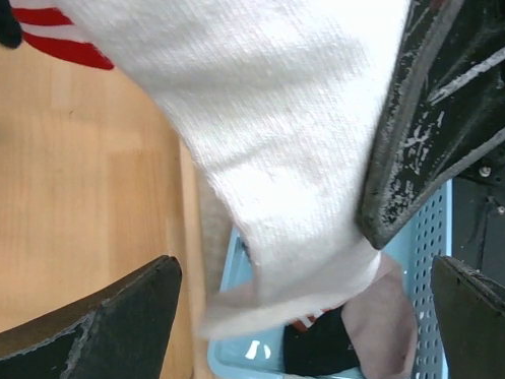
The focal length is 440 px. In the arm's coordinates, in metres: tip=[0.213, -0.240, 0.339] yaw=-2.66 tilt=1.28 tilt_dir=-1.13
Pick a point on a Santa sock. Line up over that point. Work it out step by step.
Santa sock: at (256, 48)
Spot straight below the gripper: (303, 268)
Error right in the image ≈ -0.019 m
Error up in the image ≈ 0.018 m
Image right, in the arm's axes = (cos(yaw), sin(yaw)) = (cos(-2.66), sin(-2.66)) = (-0.886, -0.463)
Image up, in the arm's axes = (-sin(yaw), cos(yaw)) = (0.463, -0.886)
Move = error right * image right + error up * image up = -0.019 * (-0.886, -0.463) + 0.018 * (0.463, -0.886) = (0.025, -0.007) m
Target = tip + move = (0.213, -0.240) + (0.025, -0.007) = (0.238, -0.247) m
Distance to move = sqrt(0.025^2 + (-0.007)^2) = 0.026 m
Lined up before moving (within 0.02 m)? 0.026 >= 0.02, so no
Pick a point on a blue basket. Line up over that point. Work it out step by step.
Blue basket: at (241, 353)
Spot straight below the gripper: (303, 268)
Error right in the image ≈ -0.023 m
Error up in the image ≈ 0.002 m
Image right, in the arm's axes = (cos(yaw), sin(yaw)) = (cos(-2.66), sin(-2.66)) = (-0.886, -0.463)
Image up, in the arm's axes = (-sin(yaw), cos(yaw)) = (0.463, -0.886)
Move = error right * image right + error up * image up = -0.023 * (-0.886, -0.463) + 0.002 * (0.463, -0.886) = (0.021, 0.009) m
Target = tip + move = (0.213, -0.240) + (0.021, 0.009) = (0.234, -0.231) m
Distance to move = sqrt(0.021^2 + 0.009^2) = 0.023 m
Lined up before moving (within 0.02 m)? 0.023 >= 0.02, so no
